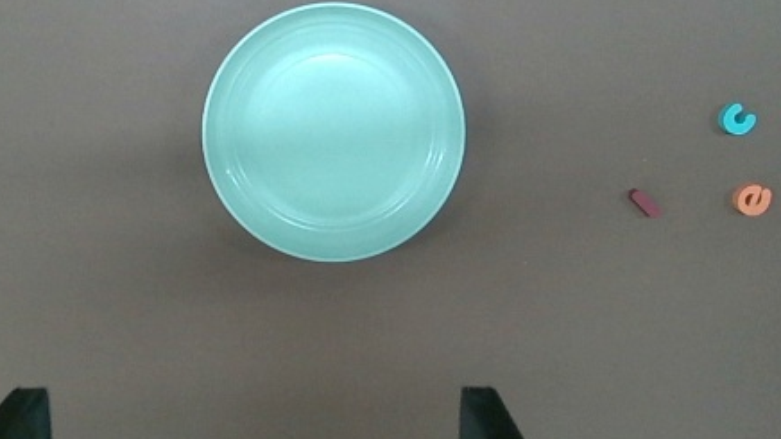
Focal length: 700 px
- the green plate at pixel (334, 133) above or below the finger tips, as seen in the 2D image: above
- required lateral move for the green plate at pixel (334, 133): right
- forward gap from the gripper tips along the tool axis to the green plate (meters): 0.38
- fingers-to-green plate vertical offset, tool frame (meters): up by 0.03
